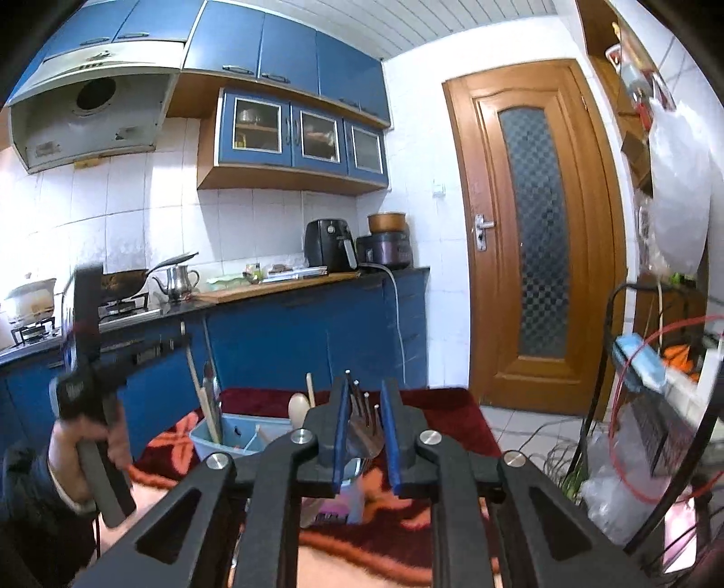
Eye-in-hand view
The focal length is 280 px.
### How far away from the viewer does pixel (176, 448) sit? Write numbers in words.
thirty-six centimetres

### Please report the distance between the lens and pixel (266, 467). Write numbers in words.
seven centimetres

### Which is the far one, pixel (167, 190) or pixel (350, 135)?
pixel (350, 135)

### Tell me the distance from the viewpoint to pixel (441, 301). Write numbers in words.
one hundred sixty centimetres

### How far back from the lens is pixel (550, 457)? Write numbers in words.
ninety-one centimetres

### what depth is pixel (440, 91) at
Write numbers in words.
one hundred twenty-three centimetres

